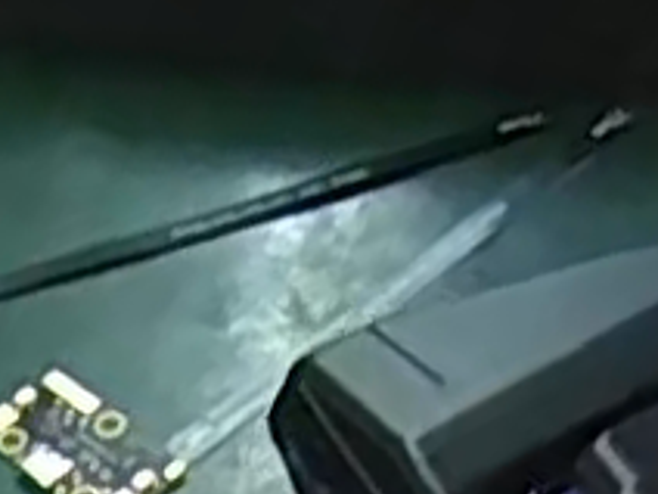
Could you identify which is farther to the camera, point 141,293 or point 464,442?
point 141,293

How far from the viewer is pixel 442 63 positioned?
447mm

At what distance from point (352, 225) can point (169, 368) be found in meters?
0.06

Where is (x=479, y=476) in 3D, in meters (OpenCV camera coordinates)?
(0.018, 0.028, 0.230)

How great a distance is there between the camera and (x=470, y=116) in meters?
0.45

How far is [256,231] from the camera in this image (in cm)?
40.7

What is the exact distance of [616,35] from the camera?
0.44 metres

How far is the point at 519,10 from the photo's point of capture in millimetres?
440

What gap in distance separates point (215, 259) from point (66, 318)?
0.120ft

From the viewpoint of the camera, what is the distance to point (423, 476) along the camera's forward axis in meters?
0.23

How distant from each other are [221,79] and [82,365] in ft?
0.36

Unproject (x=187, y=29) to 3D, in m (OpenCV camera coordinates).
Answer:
(-0.033, -0.051, 0.447)

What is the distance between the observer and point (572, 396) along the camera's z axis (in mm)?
240

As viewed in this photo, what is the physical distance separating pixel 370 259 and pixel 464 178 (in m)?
0.04

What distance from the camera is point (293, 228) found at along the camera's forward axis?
0.41 meters

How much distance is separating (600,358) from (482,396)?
0.061 feet

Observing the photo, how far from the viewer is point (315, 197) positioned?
41.6cm

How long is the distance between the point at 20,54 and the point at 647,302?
9.22 inches

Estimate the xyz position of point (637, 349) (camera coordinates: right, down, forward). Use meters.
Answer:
(0.040, 0.013, 0.249)
